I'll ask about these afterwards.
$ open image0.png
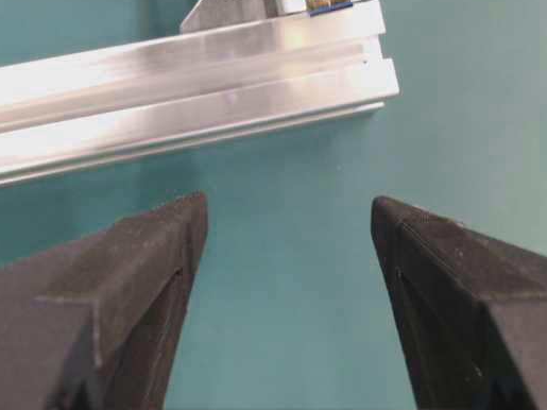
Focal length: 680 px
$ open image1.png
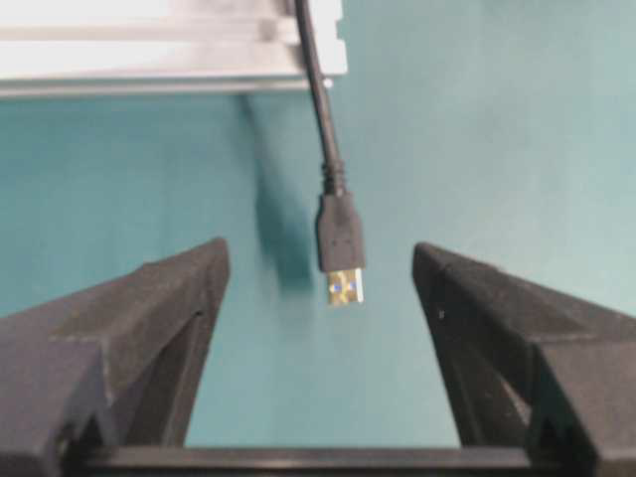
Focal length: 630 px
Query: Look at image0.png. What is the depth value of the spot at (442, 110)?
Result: Approx. 23.5 cm.
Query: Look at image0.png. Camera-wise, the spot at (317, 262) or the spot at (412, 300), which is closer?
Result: The spot at (412, 300).
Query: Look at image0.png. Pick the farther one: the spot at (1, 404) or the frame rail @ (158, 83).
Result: The frame rail @ (158, 83).
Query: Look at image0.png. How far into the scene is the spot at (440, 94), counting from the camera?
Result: Approx. 23.5 cm.
